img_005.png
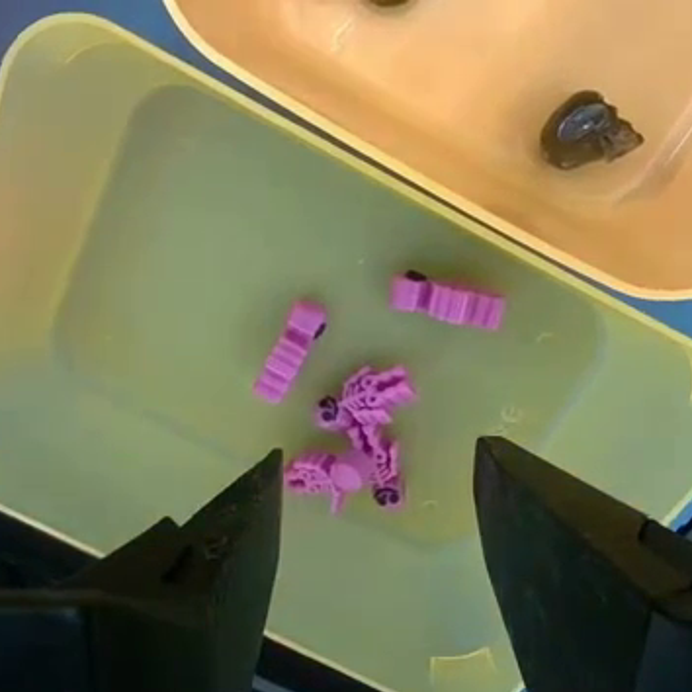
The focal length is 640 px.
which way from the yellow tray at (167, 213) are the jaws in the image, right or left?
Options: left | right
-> right
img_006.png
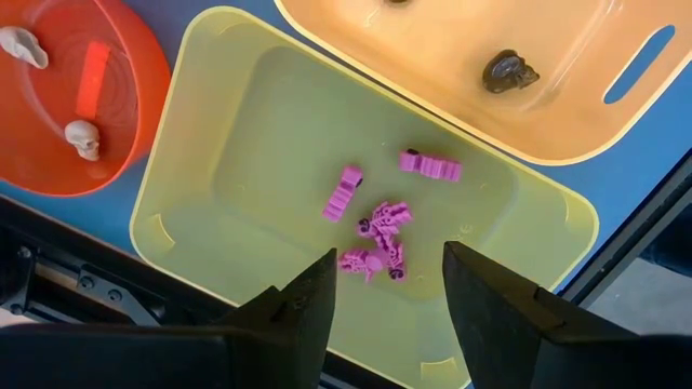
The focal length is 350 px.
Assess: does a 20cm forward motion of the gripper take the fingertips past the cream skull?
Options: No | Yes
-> Yes
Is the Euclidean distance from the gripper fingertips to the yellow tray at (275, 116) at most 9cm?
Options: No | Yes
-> No
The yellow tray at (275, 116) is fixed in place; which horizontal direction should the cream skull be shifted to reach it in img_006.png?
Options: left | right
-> right
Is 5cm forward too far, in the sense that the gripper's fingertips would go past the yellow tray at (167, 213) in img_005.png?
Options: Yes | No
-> No
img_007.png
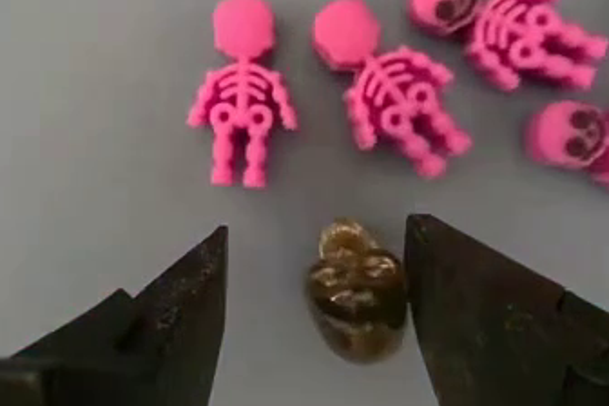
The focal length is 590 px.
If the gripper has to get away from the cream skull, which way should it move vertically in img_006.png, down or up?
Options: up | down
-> down
